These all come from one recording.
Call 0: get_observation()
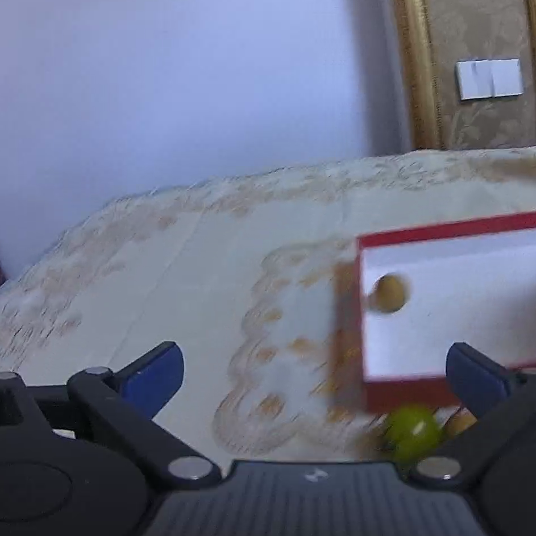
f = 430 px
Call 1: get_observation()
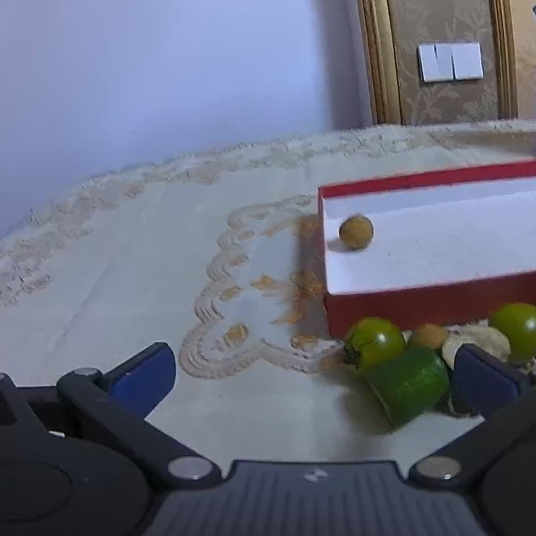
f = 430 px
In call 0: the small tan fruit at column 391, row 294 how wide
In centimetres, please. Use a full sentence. Measured across, the small tan fruit at column 391, row 294 comes to 2.9 centimetres.
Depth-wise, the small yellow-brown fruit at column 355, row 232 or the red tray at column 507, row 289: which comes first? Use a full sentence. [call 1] Of the small yellow-brown fruit at column 355, row 232 and the red tray at column 507, row 289, nearest the camera position is the red tray.
